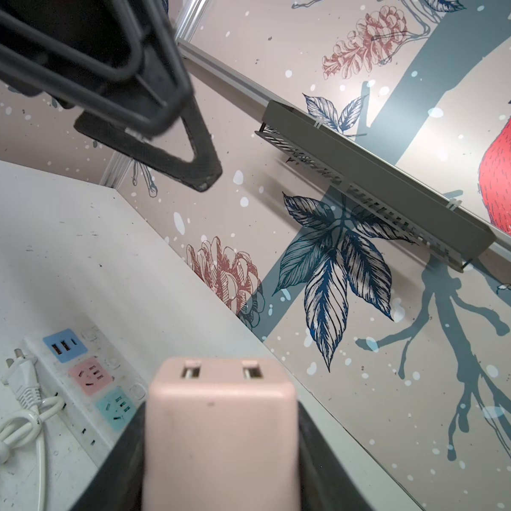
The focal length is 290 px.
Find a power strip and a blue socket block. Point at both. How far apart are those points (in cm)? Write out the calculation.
Power strip: at (84, 373), depth ~ 29.2 cm
Blue socket block: at (65, 345), depth ~ 30.4 cm
Offset in the image plane ~ 3.5 cm
Depth offset = 30.4 - 29.2 = 1.2 cm
Straight-line distance = sqrt(offset in the image plane**2 + depth offset**2) = sqrt(3.5**2 + 1.2**2) = 3.7 cm
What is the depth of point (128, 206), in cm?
79.9
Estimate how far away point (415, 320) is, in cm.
55.3
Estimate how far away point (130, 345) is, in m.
0.401
